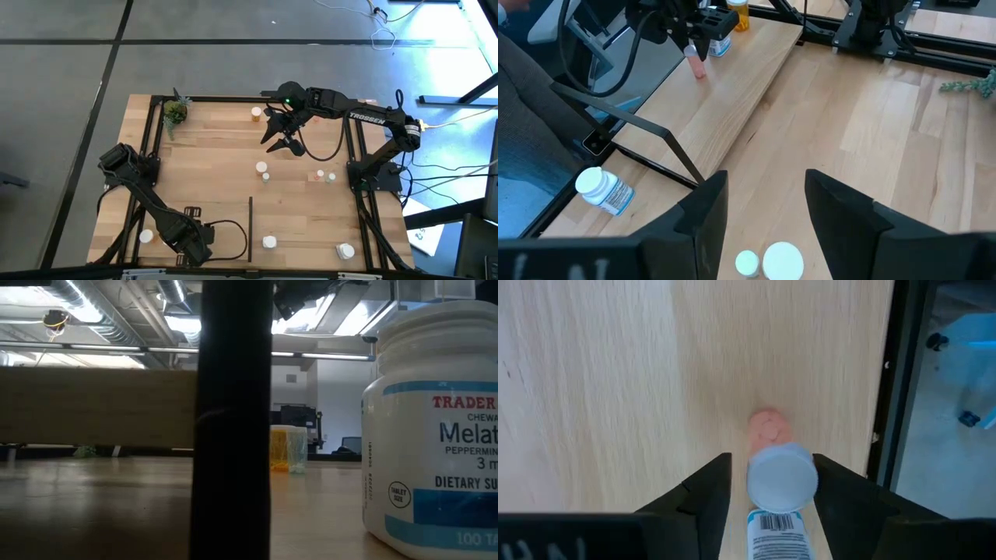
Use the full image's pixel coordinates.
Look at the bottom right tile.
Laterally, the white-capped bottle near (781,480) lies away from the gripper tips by 0.2 centimeters to the right.
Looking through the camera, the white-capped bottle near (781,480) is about 9.2 centimeters away.
